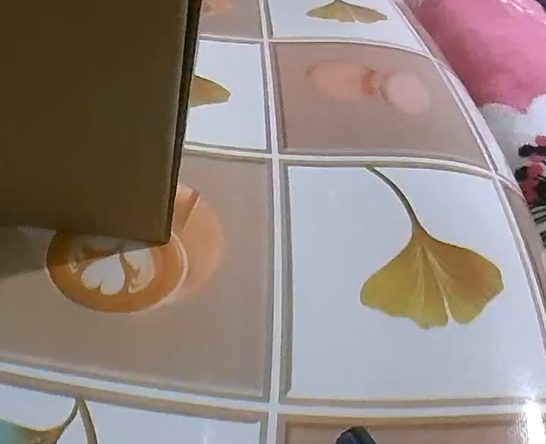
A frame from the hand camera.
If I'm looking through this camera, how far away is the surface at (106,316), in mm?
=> 127 mm from the camera.
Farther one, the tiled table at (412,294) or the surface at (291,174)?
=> My answer is the surface at (291,174).
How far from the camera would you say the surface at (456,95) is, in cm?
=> 23.0 cm.
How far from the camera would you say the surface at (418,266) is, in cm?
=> It's about 14.7 cm away.
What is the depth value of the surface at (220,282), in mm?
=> The surface at (220,282) sits about 141 mm away.
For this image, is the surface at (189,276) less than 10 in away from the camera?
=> Yep.
